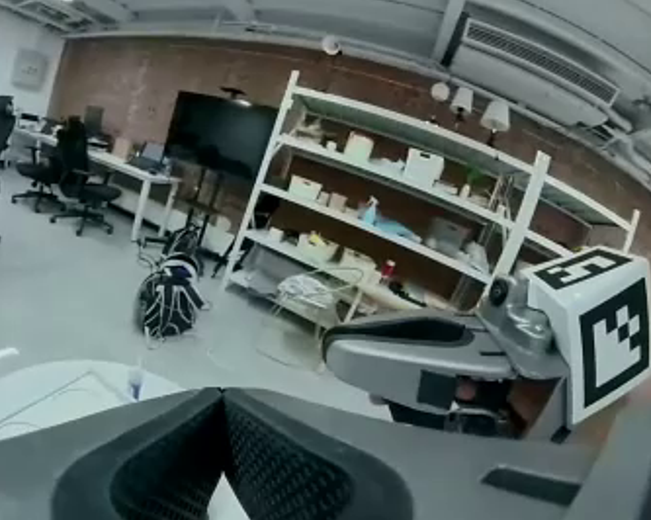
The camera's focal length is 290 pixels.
Prompt: Range to the surface at (x=272, y=186)? No need to be exact.
Response: about 2.3 meters

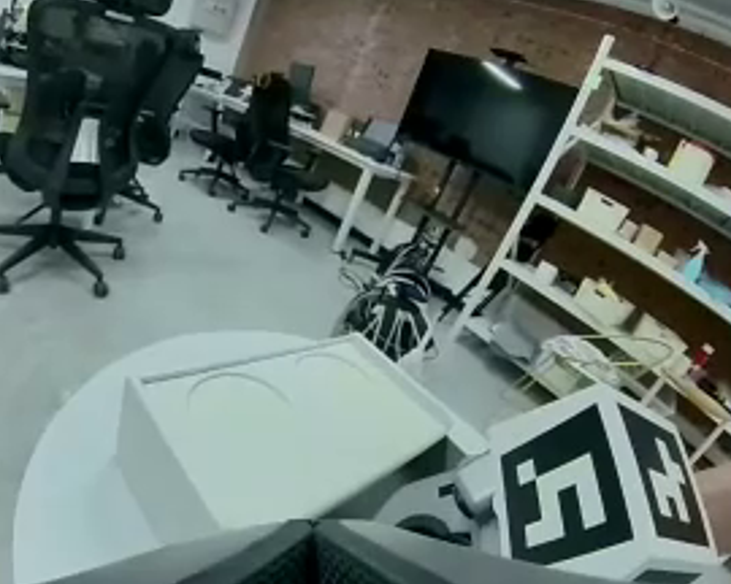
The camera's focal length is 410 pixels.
Prompt: Range to the surface at (x=643, y=33)? No need to be exact.
Response: about 2.3 meters

